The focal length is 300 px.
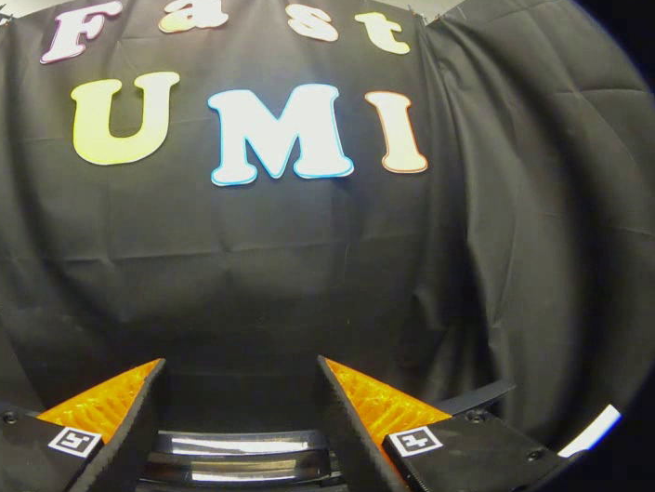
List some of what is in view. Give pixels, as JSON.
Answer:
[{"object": "raised lid", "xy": [241, 458]}]

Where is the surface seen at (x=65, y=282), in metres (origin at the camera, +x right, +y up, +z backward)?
(-0.623, -0.105, -0.531)

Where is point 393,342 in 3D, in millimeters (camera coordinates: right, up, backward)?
(193, -297, -790)

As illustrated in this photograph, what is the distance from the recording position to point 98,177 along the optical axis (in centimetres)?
56.2

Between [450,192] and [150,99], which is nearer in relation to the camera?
[150,99]

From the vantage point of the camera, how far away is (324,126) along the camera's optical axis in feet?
2.33

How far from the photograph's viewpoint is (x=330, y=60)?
73.1cm

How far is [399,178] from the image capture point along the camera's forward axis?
0.78 metres

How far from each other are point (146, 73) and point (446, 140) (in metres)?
0.88

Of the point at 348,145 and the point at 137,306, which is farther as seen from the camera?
the point at 348,145

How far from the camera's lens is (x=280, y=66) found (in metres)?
0.68

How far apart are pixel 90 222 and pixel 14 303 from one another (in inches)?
14.20

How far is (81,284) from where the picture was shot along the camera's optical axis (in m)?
0.55

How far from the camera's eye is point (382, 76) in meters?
0.78

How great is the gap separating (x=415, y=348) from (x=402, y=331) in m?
0.08

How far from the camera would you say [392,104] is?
2.506ft

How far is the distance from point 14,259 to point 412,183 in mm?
1091
